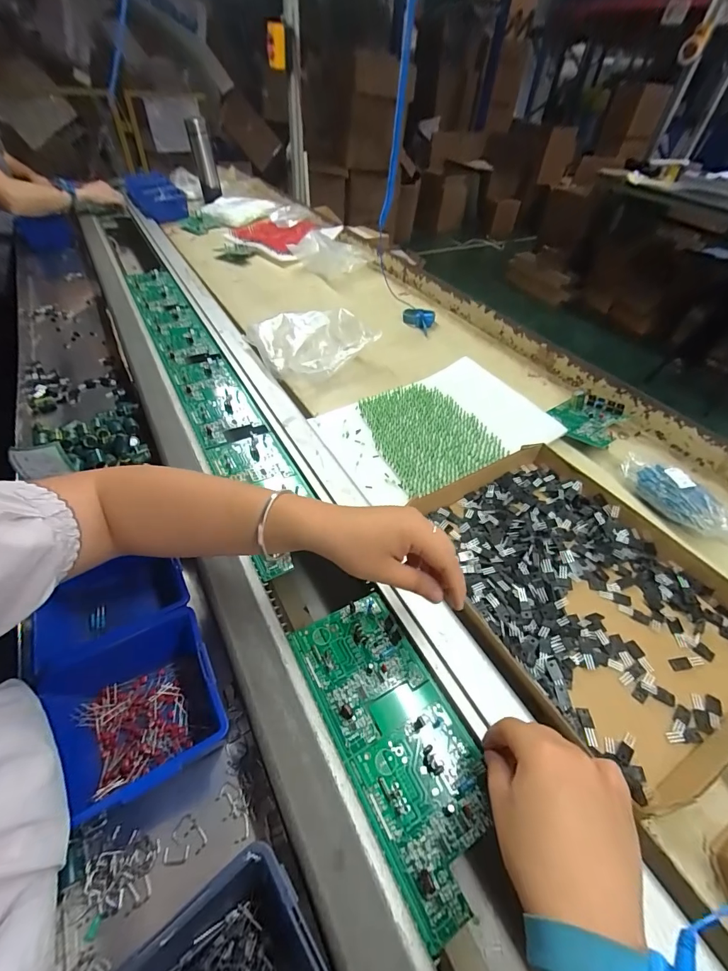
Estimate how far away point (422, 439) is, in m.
0.538
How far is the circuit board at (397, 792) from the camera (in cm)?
31.2
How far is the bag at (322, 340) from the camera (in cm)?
66.1
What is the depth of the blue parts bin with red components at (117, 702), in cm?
32.0
